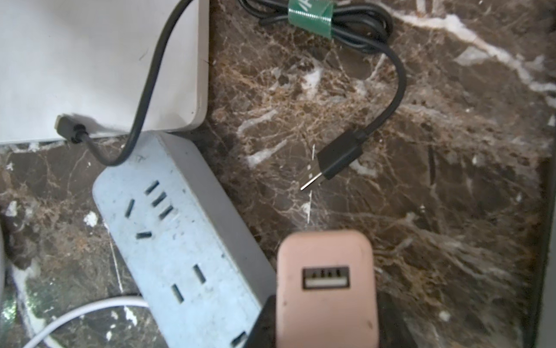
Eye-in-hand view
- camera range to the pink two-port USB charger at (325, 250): 7.9 cm.
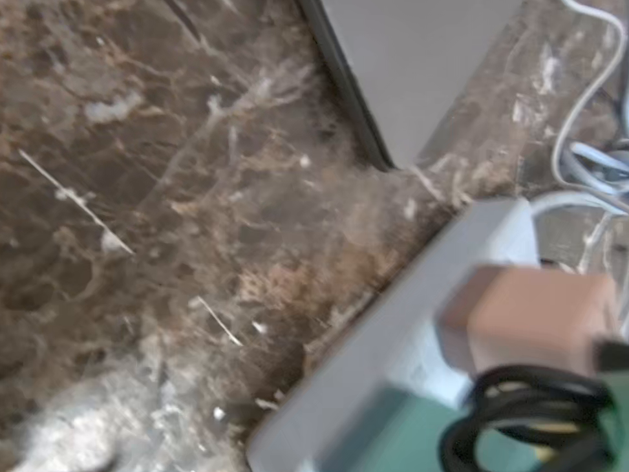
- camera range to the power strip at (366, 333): 16.9 cm.
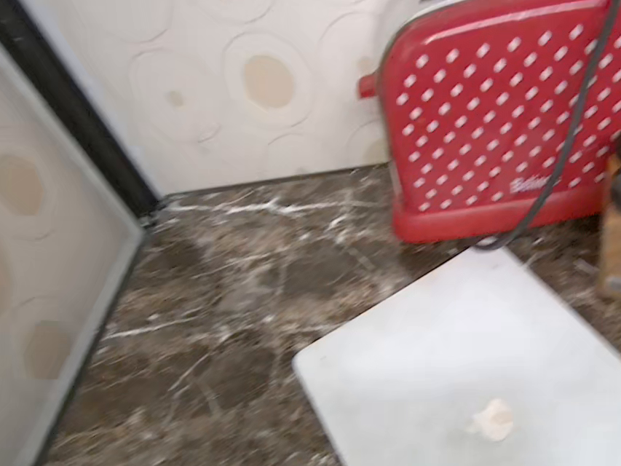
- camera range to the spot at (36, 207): 61.1 cm.
